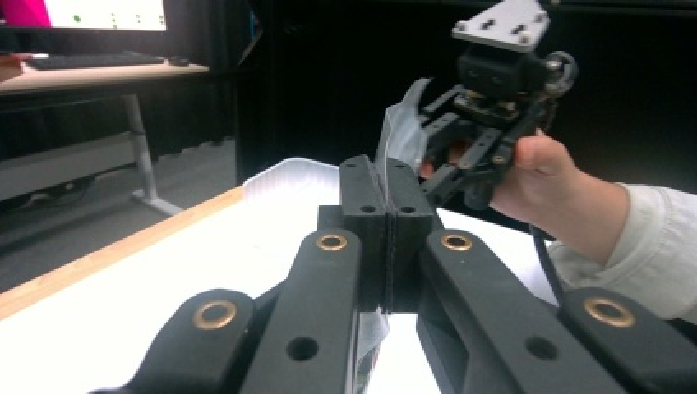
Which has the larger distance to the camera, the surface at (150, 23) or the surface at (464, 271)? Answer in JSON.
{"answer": "surface at (150, 23)"}

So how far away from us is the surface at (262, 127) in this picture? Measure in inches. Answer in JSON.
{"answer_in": 60.3}

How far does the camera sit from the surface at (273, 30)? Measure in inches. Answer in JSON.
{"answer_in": 46.0}

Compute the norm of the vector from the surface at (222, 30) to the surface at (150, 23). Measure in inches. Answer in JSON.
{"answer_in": 22.4}

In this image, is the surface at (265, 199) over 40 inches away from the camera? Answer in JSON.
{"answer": false}

